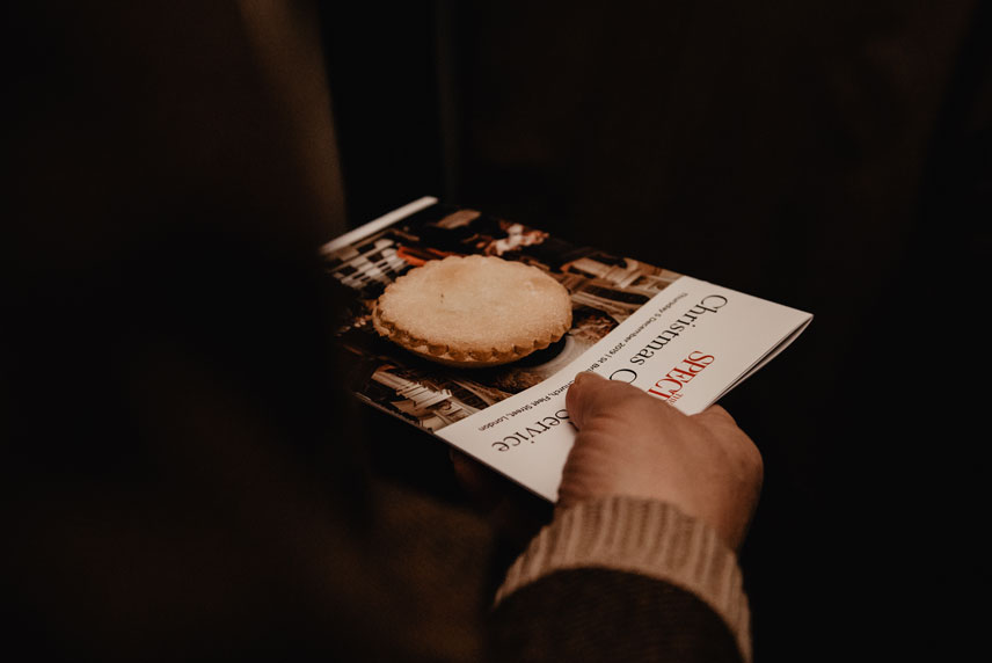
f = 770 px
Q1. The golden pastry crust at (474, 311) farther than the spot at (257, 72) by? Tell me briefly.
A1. Around 20.7 centimetres deeper.

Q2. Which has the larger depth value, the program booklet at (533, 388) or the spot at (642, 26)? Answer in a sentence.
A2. The spot at (642, 26), it's more distant.

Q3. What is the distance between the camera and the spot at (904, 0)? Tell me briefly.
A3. 38.9 centimetres.

